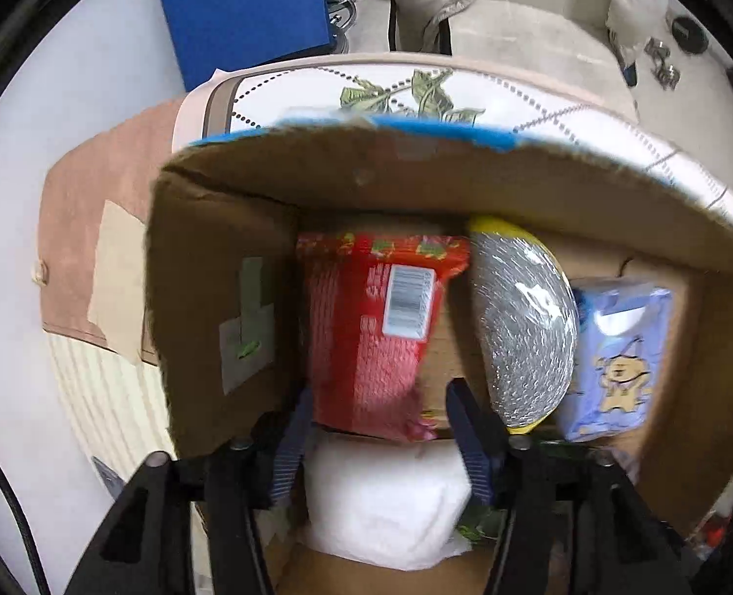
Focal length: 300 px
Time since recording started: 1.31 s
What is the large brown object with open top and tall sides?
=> It is a cardboard box.
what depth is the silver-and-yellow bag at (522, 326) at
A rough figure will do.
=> 12 centimeters.
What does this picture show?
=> A black gripper is held over an open cardboard box containing several packaged items, including a red packet, a silver and yellow item and a blue pack with a cartoon animal on it.
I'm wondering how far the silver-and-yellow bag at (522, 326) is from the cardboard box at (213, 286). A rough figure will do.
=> My estimate is 12 centimeters.
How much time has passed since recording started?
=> 1.31 s
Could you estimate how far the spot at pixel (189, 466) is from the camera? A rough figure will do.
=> Looks like 7 centimeters.
